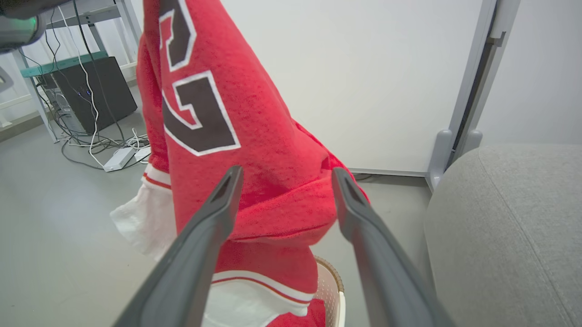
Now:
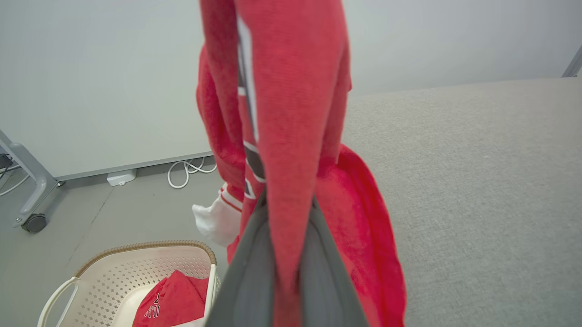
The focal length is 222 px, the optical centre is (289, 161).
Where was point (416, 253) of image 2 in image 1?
out of view
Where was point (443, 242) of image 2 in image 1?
out of view
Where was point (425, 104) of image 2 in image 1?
out of view
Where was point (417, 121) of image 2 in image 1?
out of view
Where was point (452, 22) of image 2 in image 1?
out of view
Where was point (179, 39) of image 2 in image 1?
[338, 57]
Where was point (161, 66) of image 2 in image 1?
[313, 80]
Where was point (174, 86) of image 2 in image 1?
[318, 100]
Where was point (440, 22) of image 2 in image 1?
out of view
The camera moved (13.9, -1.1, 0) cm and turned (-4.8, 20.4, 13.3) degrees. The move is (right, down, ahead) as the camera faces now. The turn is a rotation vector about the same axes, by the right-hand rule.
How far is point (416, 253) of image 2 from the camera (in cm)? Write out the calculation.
In image 1: out of view, so can't triangulate
Depth ≈ 20.9 cm
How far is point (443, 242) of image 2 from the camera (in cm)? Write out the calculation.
In image 1: out of view, so can't triangulate
Depth ≈ 21.0 cm
